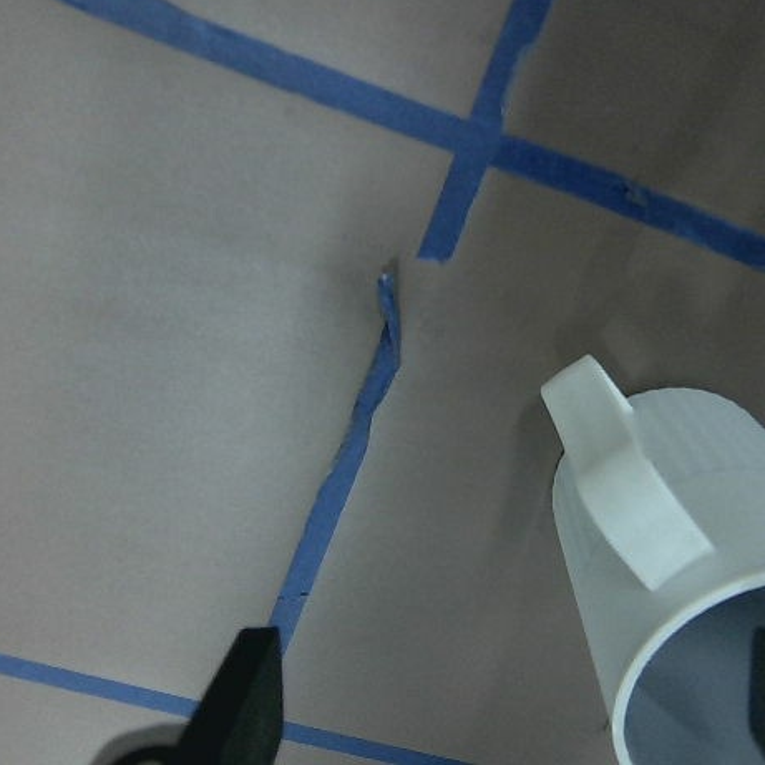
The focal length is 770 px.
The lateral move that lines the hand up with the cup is 1.8 inches to the right.
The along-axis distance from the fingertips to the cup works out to 0.7 inches.
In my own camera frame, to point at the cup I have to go up.
